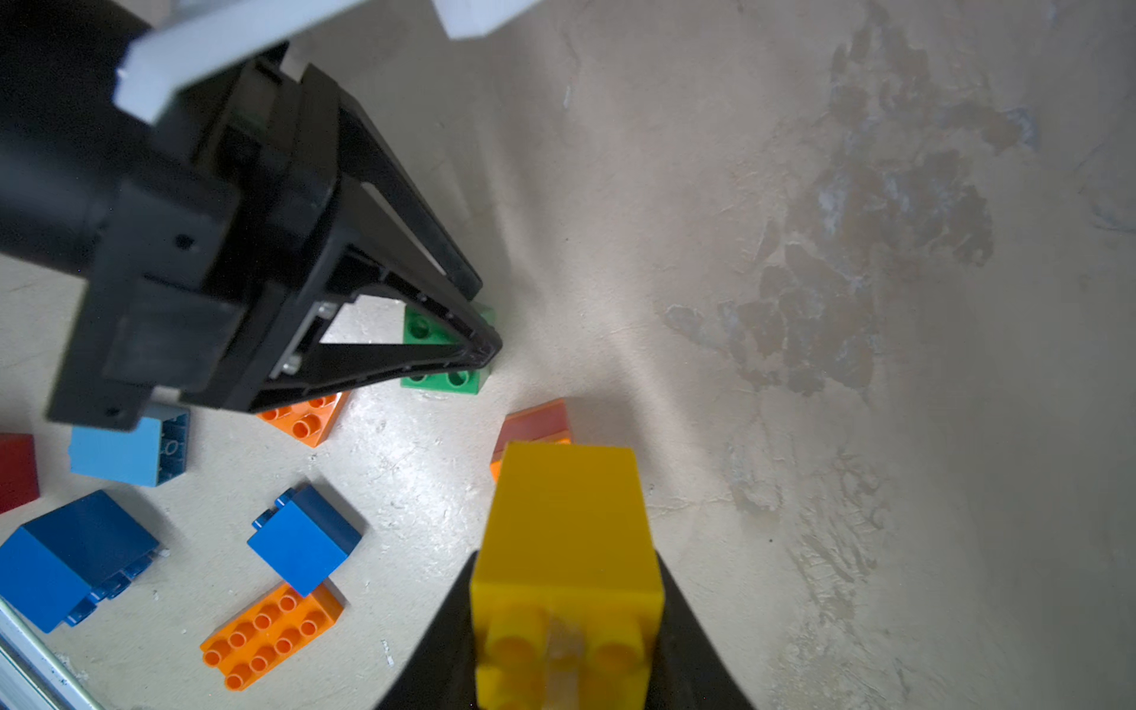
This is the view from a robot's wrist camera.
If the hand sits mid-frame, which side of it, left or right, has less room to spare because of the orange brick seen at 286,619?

Left

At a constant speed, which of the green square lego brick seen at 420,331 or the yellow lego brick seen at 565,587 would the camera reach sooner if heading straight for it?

The yellow lego brick

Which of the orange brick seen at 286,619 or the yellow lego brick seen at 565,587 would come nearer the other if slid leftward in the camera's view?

The yellow lego brick

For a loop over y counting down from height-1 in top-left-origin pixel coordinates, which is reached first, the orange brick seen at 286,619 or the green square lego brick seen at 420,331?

The orange brick

